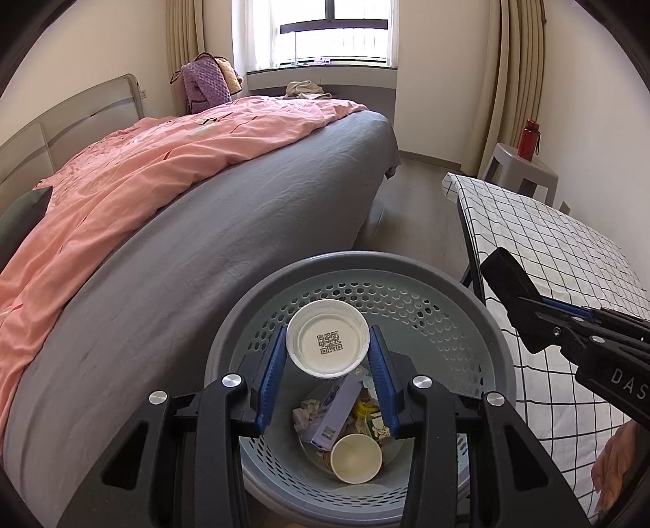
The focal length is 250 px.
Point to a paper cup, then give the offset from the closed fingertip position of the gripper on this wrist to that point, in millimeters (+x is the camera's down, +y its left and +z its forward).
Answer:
(356, 458), offset (204, -41, 135)

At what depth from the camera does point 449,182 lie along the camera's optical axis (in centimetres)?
49.5

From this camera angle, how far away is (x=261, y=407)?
71mm

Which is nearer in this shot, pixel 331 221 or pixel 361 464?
pixel 361 464

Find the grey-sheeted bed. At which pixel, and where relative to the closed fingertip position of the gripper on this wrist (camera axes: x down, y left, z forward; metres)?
(228, 228), offset (-0.096, 0.122, 0.161)

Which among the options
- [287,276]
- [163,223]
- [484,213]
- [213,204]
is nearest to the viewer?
[287,276]

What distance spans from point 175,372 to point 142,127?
184.9 cm

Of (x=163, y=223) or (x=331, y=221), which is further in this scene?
(x=331, y=221)

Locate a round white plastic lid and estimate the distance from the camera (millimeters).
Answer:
[327, 339], 116 millimeters

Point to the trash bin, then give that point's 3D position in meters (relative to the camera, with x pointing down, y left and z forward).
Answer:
(479, 309), at (0.031, -0.148, 0.207)

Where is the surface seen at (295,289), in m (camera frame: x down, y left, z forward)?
(0.013, 0.033, 0.266)

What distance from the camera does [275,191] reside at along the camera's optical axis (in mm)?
360

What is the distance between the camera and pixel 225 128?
17.97 inches

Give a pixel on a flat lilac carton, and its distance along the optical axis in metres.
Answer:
(337, 410), 0.321 metres

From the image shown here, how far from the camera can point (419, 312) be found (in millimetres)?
282

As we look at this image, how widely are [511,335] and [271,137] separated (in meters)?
0.553

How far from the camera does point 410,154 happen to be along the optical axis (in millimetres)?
1771

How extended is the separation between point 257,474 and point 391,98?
2399mm

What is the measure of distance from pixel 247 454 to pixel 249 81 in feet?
9.020

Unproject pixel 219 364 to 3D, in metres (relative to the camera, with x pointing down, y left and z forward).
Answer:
(0.070, 0.086, 0.179)

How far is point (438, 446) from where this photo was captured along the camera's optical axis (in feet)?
0.158

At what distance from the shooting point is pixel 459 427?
0.062 metres

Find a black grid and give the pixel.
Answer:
[569, 244]
